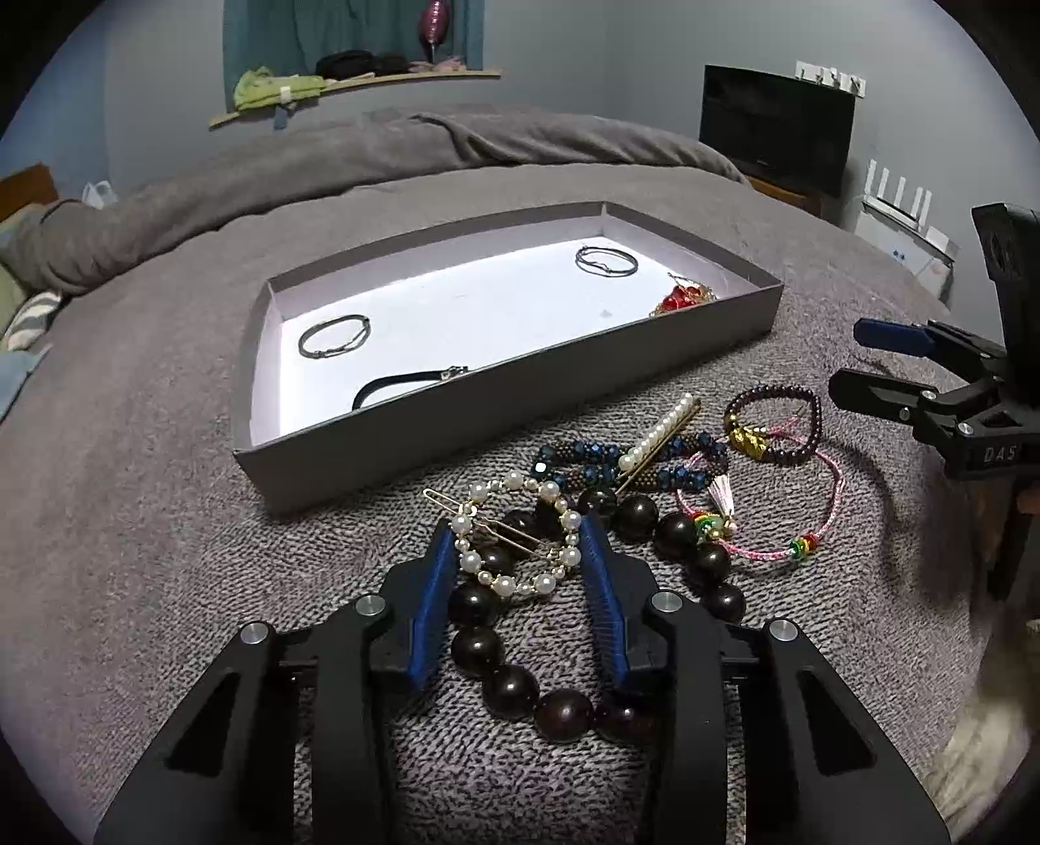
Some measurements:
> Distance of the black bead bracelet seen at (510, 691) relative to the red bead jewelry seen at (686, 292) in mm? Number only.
245
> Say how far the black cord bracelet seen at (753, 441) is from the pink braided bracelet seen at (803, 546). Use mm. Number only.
57
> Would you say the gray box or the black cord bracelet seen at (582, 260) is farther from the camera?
black cord bracelet
